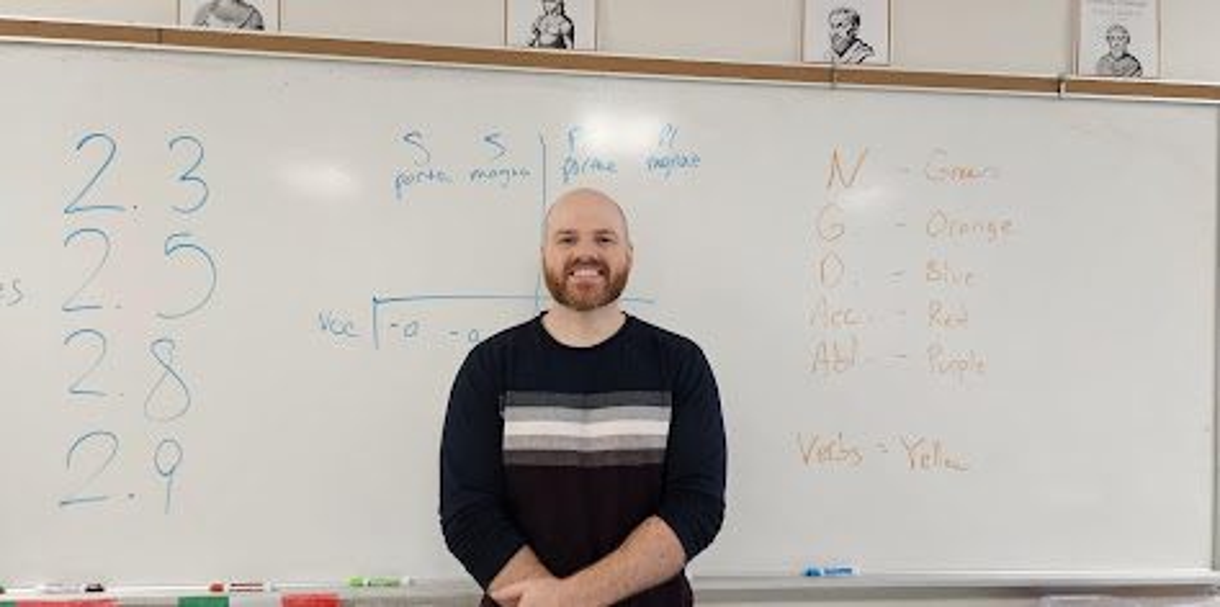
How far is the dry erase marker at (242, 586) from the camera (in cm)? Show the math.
Edges: (208, 587), (269, 587)
Actual size across the line of sight ≈ 11.3 cm
Size in pixels = 269 - 208 = 61 px
Focal length ≈ 950 px
Depth = focal length * actual size / size in pixels = 950 * 11.3 / 61 = 176.0 cm
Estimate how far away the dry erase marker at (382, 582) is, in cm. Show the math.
Edges: (346, 582), (411, 582)
Actual size across the line of sight ≈ 12.3 cm
Size in pixels = 411 - 346 = 65 px
Depth = focal length * actual size / size in pixels = 950 * 12.3 / 65 = 179.8 cm
